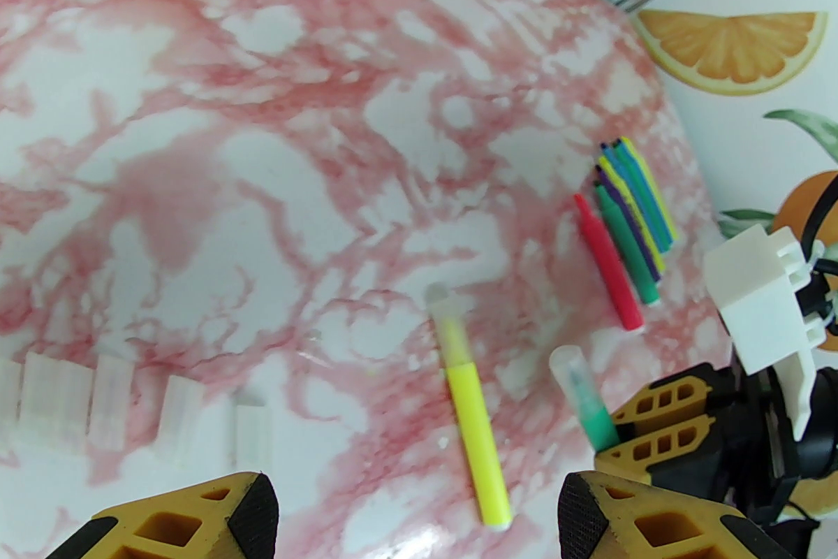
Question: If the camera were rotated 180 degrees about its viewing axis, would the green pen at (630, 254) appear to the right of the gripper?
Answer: No.

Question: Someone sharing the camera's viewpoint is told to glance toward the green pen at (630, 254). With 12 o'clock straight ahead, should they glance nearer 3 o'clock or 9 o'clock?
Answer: 3 o'clock.

